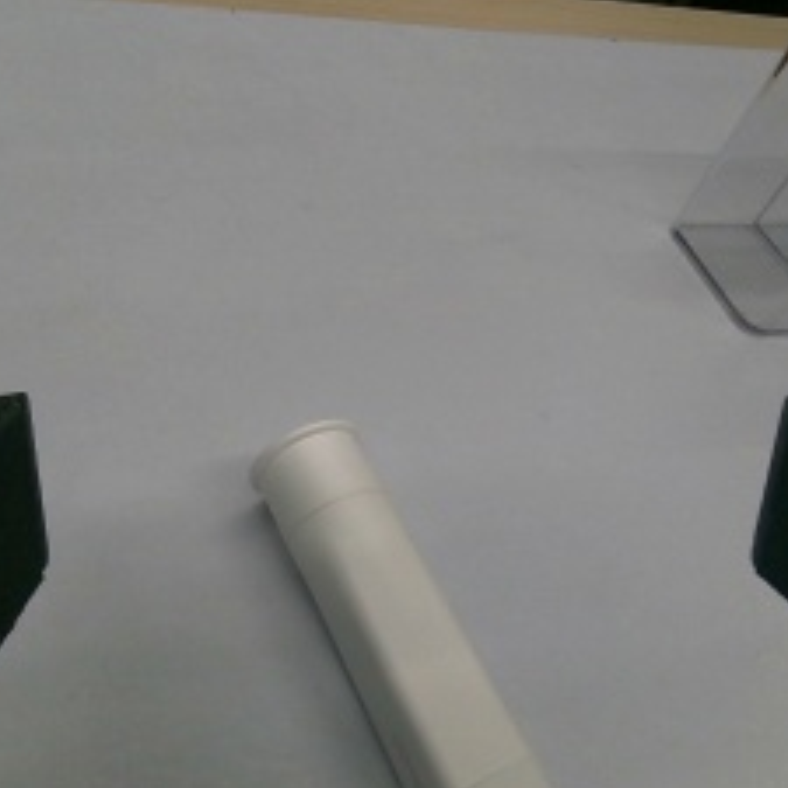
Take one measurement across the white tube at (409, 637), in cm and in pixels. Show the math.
True size ≈ 2.6 cm
Edge pixels: (343, 673), (454, 613)
Size in the image = √((454 − 343)² + (673 − 613)²) = 126 px
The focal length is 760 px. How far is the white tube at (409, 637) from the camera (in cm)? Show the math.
Depth = focal length × true size / size in the image = 760 × 2.6 / 126 = 15.7 cm
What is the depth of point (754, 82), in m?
0.393
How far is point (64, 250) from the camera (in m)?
0.217
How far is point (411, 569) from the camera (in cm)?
15.6
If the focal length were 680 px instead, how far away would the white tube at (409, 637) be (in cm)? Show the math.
Depth = focal length × true size / size in the image = 680 × 2.6 / 126 = 14.0 cm
